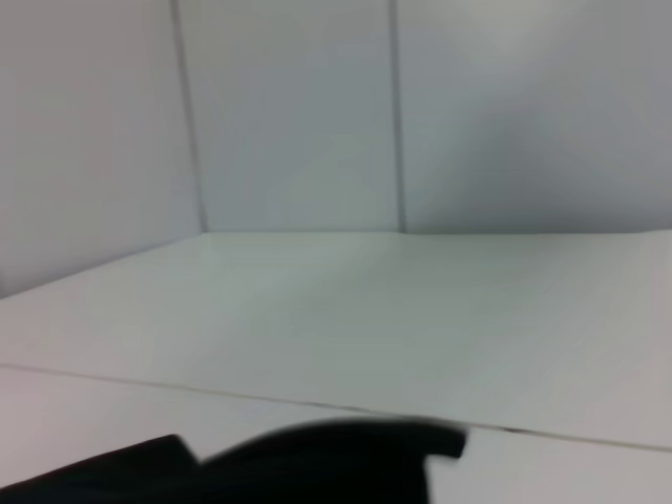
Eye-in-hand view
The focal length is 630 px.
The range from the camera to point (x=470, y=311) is 63 centimetres.
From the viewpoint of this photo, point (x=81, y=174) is 100 centimetres away.
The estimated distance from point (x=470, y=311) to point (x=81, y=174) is 68 centimetres.
